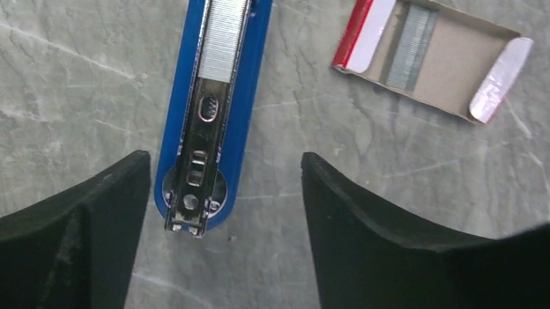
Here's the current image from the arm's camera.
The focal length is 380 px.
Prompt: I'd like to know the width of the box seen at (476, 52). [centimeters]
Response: 4.1 centimeters.

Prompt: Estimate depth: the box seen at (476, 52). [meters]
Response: 0.164 meters.

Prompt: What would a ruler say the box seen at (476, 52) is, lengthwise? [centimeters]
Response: 7.2 centimeters.

